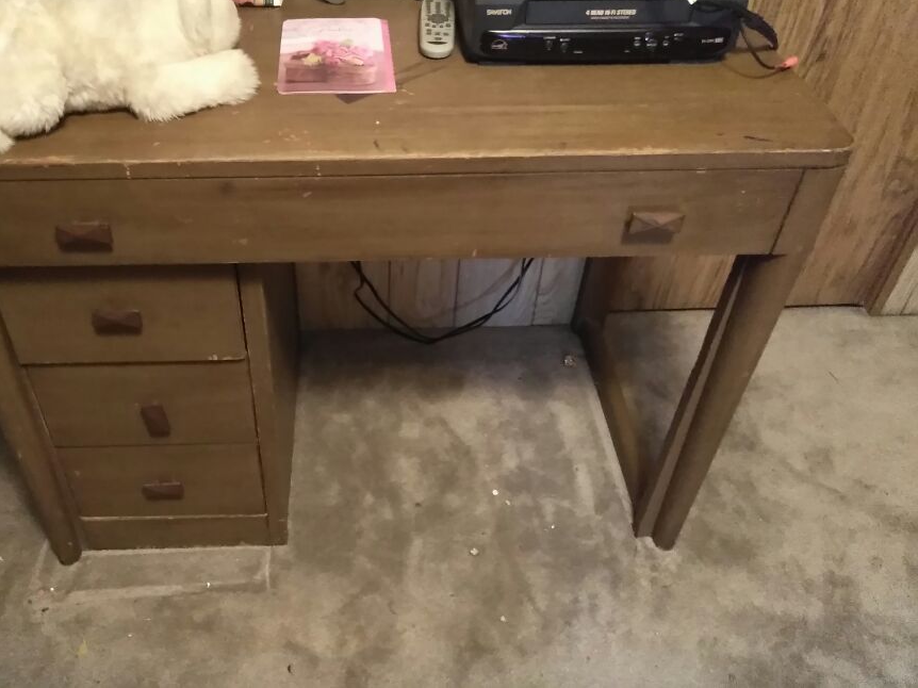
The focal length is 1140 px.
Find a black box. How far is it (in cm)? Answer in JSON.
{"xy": [589, 22], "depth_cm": 133.3}
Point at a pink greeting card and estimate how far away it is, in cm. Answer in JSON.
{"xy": [335, 56], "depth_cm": 135.5}
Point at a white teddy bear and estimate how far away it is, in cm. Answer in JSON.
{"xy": [88, 54], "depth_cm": 123.5}
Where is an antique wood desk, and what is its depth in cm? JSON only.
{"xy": [265, 186], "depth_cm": 122.0}
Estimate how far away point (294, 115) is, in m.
1.261
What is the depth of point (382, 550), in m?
1.686
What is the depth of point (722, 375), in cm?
143.9
